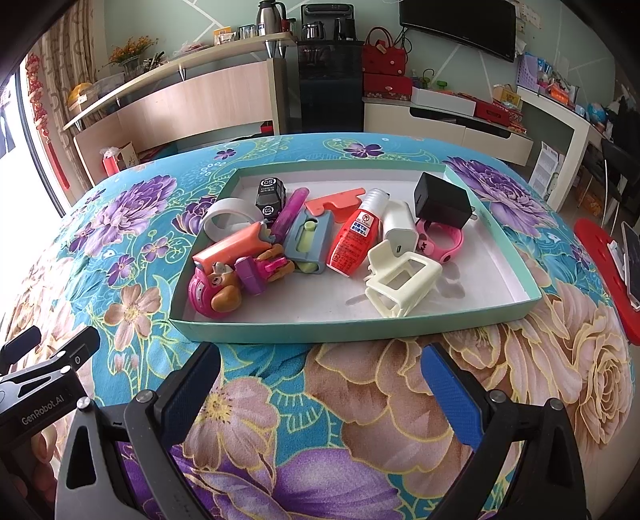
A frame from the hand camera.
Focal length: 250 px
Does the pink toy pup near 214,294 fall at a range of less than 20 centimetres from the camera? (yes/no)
Yes.
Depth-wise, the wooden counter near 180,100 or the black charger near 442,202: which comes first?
The black charger.
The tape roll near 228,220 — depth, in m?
Roughly 0.258 metres.
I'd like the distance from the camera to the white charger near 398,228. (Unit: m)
Roughly 0.174 metres.
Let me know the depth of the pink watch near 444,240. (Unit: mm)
Roughly 224 millimetres.
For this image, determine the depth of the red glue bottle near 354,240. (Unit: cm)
Roughly 18.5 centimetres.
